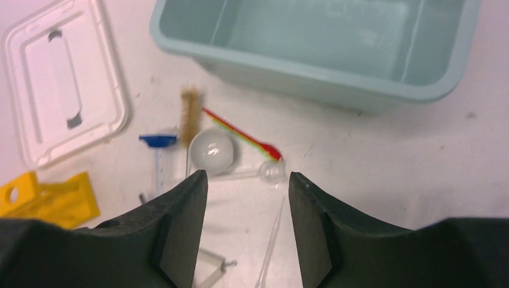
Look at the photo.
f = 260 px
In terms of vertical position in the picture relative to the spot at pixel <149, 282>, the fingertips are further up.
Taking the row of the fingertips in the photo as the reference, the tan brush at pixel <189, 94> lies above it.
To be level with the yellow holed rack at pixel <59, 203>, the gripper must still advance 11.1 cm.
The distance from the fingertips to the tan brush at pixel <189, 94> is 27.4 cm.
